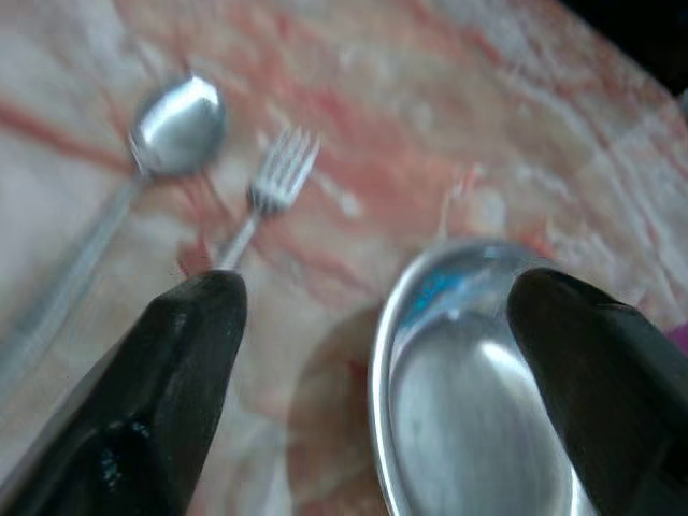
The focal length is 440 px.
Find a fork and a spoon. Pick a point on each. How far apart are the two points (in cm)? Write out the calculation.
Fork: at (268, 194), depth ~ 21.6 cm
Spoon: at (161, 139), depth ~ 18.9 cm
Gap in the image plane ~ 4.6 cm
Depth gap = 21.6 - 18.9 = 2.7 cm
Total distance = sqrt(gap in the image plane**2 + depth gap**2) = sqrt(4.6**2 + 2.7**2) = 5.3 cm
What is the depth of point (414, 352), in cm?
20.0
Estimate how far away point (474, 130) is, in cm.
35.3
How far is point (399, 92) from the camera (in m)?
0.328
